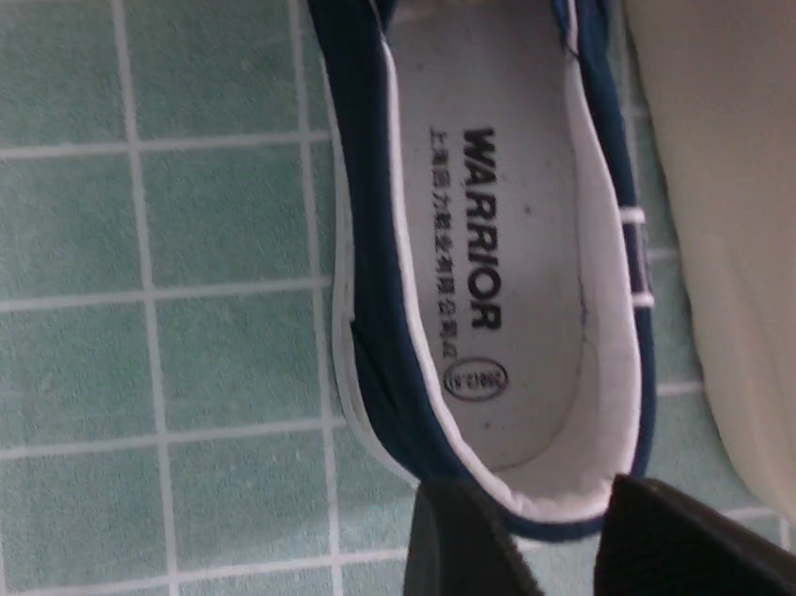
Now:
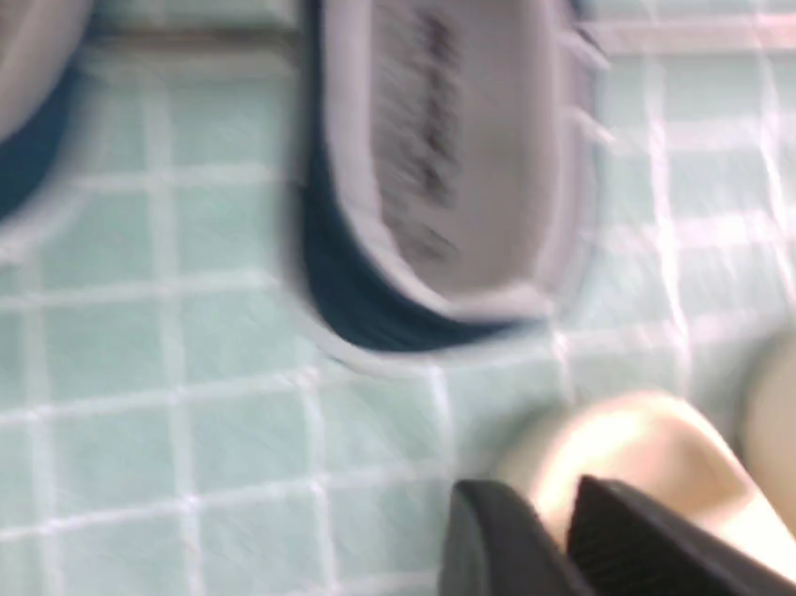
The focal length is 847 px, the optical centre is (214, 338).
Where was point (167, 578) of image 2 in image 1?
out of view
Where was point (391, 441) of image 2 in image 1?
out of view
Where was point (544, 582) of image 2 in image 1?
on the gripper
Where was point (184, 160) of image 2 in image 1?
out of view
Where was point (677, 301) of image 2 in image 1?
out of view
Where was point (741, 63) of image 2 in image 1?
out of view
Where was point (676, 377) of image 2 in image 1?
out of view
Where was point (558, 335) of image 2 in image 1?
out of view
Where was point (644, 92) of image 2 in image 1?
out of view
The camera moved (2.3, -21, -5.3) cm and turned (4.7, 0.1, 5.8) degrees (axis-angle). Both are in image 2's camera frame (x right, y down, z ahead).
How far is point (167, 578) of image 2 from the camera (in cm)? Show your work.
In image 1: out of view, so can't triangulate
Estimated depth: about 29.0 cm
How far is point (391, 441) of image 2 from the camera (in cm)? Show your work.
In image 1: out of view, so can't triangulate
Estimated depth: about 30.1 cm
